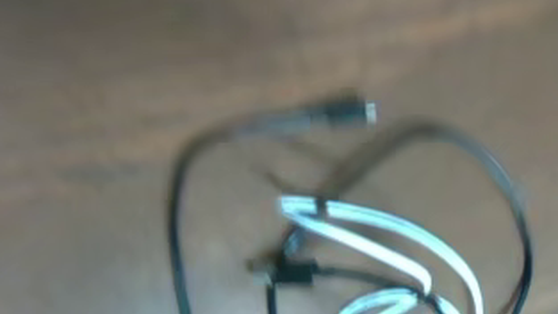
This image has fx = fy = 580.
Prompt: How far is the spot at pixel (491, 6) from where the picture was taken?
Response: 14.0 in.

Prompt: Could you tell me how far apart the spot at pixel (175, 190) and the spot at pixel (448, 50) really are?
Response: 7.0 in.

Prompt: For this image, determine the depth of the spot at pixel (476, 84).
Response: 13.7 in.

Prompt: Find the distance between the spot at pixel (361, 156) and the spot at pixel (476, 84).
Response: 3.5 in.

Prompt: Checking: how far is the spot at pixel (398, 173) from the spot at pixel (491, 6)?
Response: 5.0 in.

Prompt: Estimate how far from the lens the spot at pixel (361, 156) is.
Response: 13.0 in.

